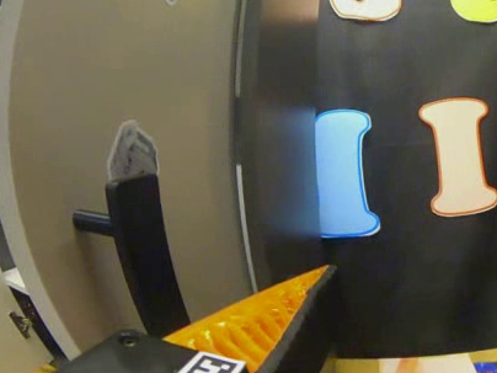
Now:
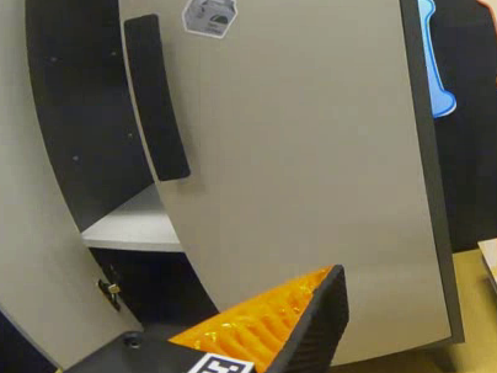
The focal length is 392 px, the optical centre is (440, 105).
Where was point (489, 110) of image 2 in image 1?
[418, 234]
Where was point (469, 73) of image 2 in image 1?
[400, 195]
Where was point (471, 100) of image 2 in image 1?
[399, 223]
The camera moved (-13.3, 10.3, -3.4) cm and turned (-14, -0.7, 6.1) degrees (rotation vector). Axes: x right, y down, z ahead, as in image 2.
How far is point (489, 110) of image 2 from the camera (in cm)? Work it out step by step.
Match in image 1: (418, 234)
Lens distortion: too large to triangulate
Depth by eye ≈ 91.7 cm
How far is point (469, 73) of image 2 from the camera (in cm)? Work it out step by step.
Match in image 1: (400, 195)
Lens distortion: too large to triangulate
Depth by eye ≈ 89.6 cm
